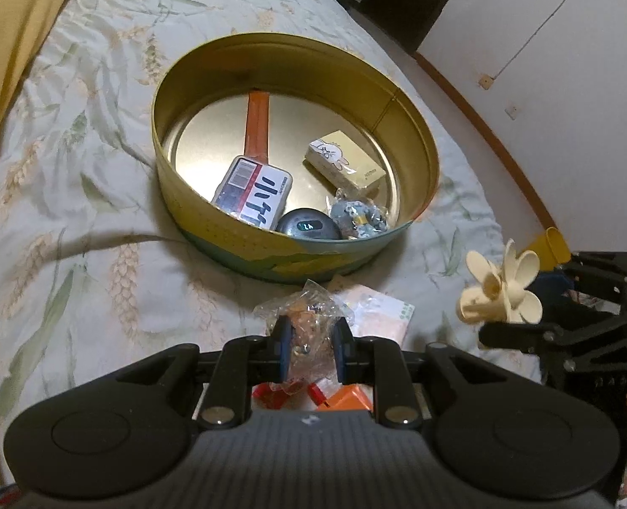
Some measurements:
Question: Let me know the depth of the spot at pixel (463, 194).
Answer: 15.8 in

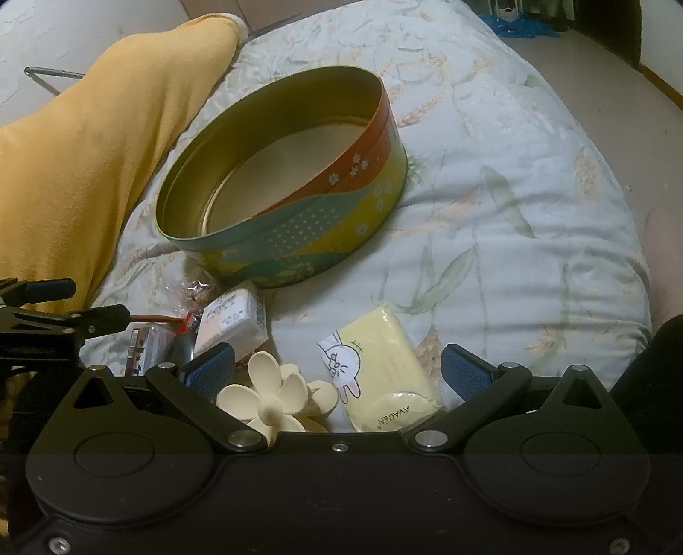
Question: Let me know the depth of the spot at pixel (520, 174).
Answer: 10.5 in

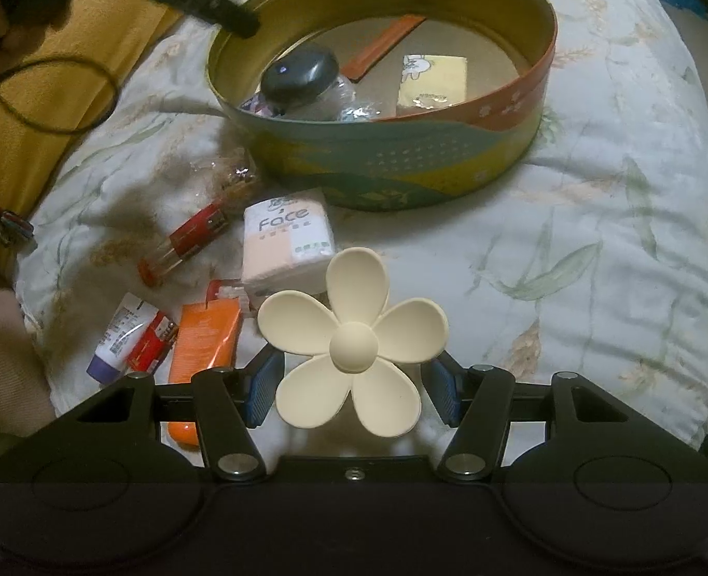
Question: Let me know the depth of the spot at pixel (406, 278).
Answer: 9.8 in

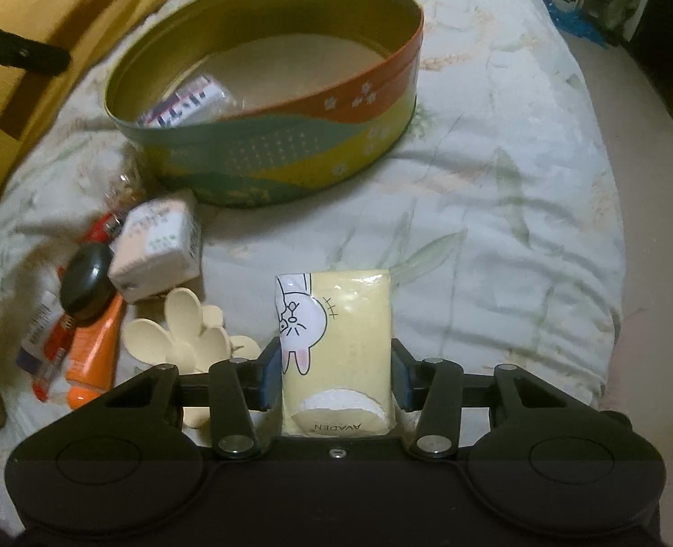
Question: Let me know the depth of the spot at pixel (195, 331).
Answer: 7.0 in

